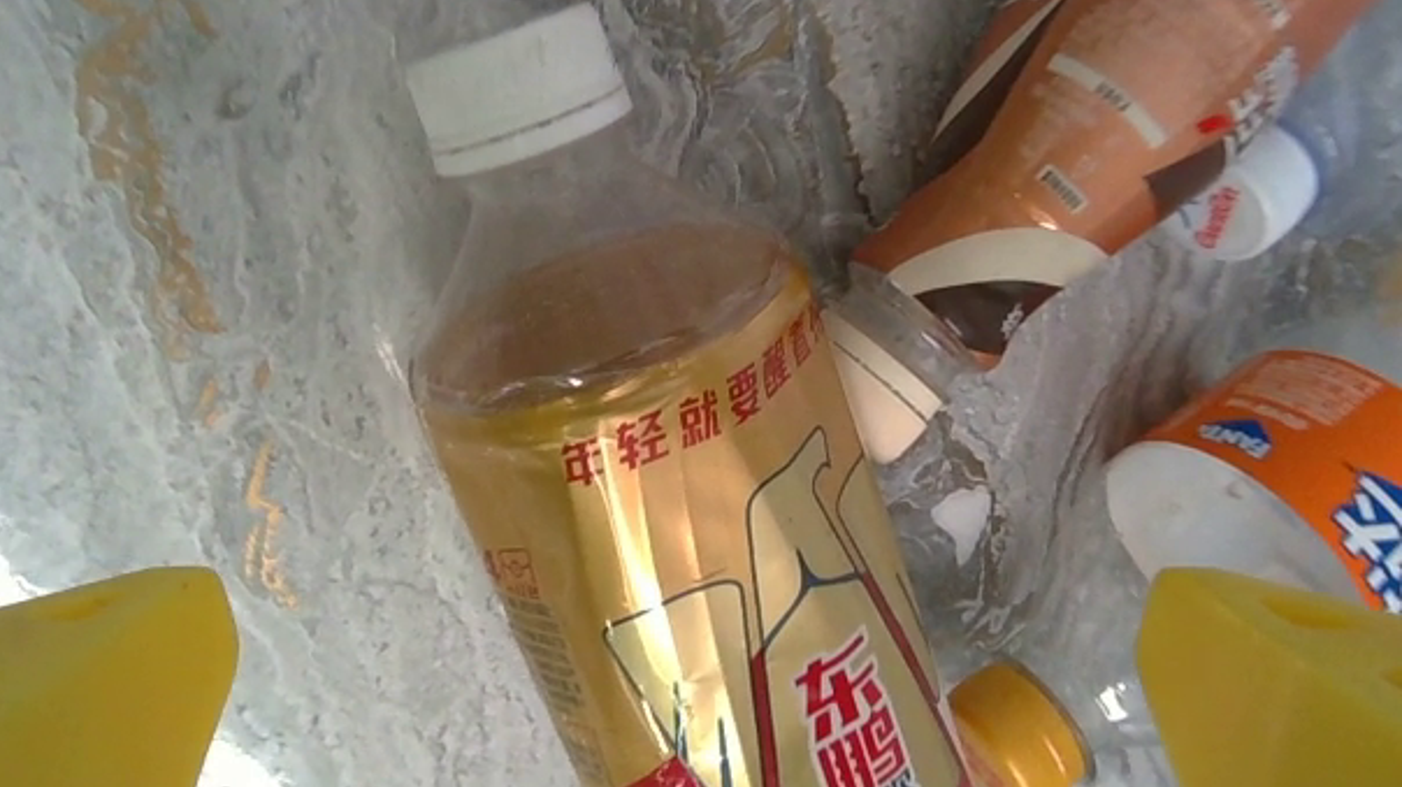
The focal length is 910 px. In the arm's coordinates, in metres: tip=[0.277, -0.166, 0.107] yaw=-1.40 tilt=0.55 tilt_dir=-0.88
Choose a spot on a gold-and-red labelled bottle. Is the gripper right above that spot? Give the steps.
Gold-and-red labelled bottle: at (683, 511)
Spot straight below the gripper: (567, 501)
Offset right in the image ≈ 0.015 m
Offset up in the image ≈ -0.003 m
Image right, in the arm's axes = (cos(yaw), sin(yaw)) = (cos(-1.40), sin(-1.40)) = (0.170, -0.985)
Image up, in the arm's axes = (-sin(yaw), cos(yaw)) = (0.985, 0.170)
Move = offset right × image right + offset up × image up = 0.015 × (0.170, -0.985) + (-0.003) × (0.985, 0.170) = (0.000, -0.015) m
Goal = tip + move = (0.277, -0.166) + (0.000, -0.015) = (0.277, -0.181) m
Length of the move = √(0.000² + (-0.015)²) = 0.015 m
Lined up (within 0.02 m)? 0.015 < 0.02, so yes
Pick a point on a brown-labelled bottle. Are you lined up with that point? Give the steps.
Brown-labelled bottle: at (1147, 24)
Spot straight below the gripper: (567, 501)
Offset right in the image ≈ 0.116 m
Offset up in the image ≈ 0.065 m
Image right, in the arm's axes = (cos(yaw), sin(yaw)) = (cos(-1.40), sin(-1.40)) = (0.170, -0.985)
Image up, in the arm's axes = (-sin(yaw), cos(yaw)) = (0.985, 0.170)
Move = offset right × image right + offset up × image up = 0.116 × (0.170, -0.985) + 0.065 × (0.985, 0.170) = (0.084, -0.103) m
Goal = tip + move = (0.277, -0.166) + (0.084, -0.103) = (0.361, -0.269) m
Length of the move = √(0.084² + (-0.103)²) = 0.133 m
Lined up (within 0.02 m)? 0.133 ≥ 0.02, so no
